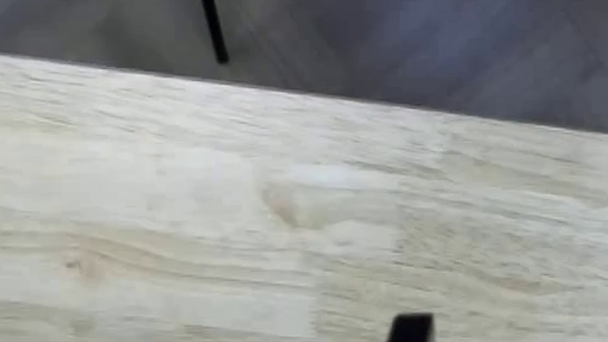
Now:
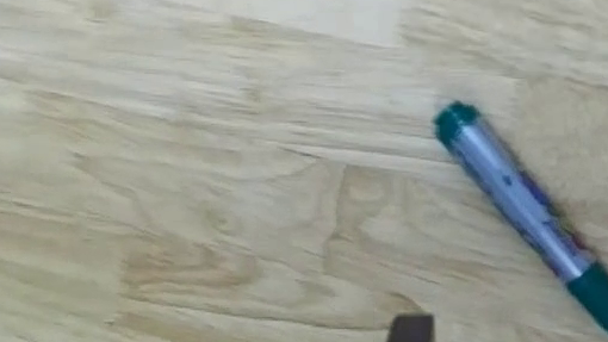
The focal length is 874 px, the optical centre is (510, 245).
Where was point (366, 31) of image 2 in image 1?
[286, 328]
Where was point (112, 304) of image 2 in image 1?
out of view
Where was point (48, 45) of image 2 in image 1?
out of view
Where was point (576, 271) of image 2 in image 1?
out of view
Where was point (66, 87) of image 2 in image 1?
out of view
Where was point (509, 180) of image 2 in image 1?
out of view
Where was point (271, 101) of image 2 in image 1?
out of view
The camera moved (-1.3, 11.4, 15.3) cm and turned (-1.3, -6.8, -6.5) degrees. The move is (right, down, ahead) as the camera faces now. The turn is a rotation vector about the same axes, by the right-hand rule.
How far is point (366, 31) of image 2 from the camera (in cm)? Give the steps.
Match in image 1: (286, 328)
Lens distortion: small
With the camera's turn undone = (286, 328) rotated by (1.3, 6.8, 6.5) degrees = (387, 287)
Shift in y = 287 - 31 = 256 px
Pixels from centre = 287 - 245 = 42 px
Depth = (focal length * move down - pixels from centre * move ahead) / shift = (874 * 11.4 - 42 * 15.3) / 256 = (9963.6 - 642.6) / 256 = 9321 / 256 = 36.4 cm
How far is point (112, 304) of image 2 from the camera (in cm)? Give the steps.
Match in image 1: out of view, so can't triangulate
Estimated depth ≈ 41.0 cm
